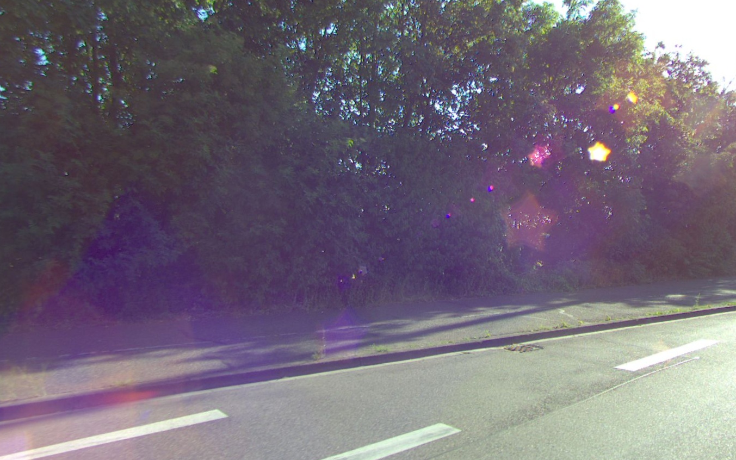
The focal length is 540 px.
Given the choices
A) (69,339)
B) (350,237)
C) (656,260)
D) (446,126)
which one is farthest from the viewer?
(656,260)

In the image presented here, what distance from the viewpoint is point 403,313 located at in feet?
31.8

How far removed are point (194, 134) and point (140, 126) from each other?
38.7 inches

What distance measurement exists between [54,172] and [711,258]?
20834 mm

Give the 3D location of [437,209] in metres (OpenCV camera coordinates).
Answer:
(1.58, -0.44, 12.15)

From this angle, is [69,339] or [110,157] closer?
[69,339]

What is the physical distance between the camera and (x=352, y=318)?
912cm

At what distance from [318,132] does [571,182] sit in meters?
10.8

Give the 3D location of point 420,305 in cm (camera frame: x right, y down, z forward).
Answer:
(105, 144, 1068)

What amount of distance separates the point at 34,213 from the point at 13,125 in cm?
125

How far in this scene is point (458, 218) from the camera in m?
12.4

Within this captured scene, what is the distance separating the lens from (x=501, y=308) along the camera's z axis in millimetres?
10371

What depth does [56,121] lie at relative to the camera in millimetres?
7988

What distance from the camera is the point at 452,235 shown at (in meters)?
12.4

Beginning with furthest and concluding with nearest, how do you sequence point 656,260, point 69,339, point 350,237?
point 656,260
point 350,237
point 69,339

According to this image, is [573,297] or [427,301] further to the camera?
[573,297]

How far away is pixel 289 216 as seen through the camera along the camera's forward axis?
10.00m

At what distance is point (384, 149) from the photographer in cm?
1151

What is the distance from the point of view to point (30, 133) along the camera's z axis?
7.96 meters

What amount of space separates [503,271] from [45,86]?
1052 cm

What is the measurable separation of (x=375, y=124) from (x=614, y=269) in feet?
29.5

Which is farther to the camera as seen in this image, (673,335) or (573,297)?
(573,297)

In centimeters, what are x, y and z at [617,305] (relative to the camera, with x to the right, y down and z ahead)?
(524, 153, 1102)
